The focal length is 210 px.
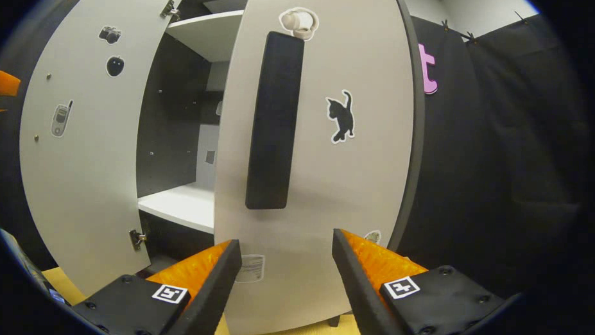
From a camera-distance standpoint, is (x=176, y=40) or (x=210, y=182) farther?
(x=210, y=182)

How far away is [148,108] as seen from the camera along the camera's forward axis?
0.303m

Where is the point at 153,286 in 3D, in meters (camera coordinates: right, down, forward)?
(-0.065, 0.066, 0.063)

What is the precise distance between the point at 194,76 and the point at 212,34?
142 mm

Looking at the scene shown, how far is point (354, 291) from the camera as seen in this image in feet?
0.284

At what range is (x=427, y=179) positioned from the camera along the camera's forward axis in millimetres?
667

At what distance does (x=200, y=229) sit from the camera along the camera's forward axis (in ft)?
0.967

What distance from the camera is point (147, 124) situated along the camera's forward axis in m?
0.313

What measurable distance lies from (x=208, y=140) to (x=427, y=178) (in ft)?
2.502

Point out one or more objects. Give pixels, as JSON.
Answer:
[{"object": "long black bar handle", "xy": [274, 120]}]

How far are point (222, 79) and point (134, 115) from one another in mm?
299

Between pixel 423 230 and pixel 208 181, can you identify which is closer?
pixel 208 181

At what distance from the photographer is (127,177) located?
0.900ft

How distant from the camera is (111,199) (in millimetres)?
236

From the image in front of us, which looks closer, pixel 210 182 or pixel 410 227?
pixel 210 182

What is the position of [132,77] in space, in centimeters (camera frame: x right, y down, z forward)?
(-28.3, -17.1, 23.5)

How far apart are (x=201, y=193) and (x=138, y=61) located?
14.29 inches

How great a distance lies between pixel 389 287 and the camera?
7.1 centimetres
